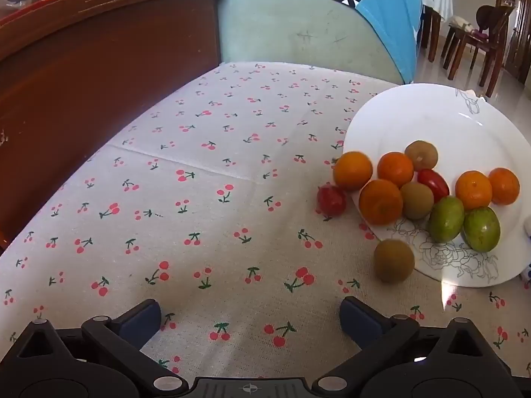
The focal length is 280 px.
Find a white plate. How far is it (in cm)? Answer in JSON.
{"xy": [471, 135], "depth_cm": 16.7}
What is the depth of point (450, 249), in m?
0.17
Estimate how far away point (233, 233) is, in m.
0.19
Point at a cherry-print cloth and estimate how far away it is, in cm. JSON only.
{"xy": [195, 212], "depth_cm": 20.0}
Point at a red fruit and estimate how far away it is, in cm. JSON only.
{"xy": [330, 196], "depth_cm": 19.2}
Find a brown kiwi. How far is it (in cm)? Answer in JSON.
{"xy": [423, 152], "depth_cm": 18.1}
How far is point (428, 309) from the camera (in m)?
0.15
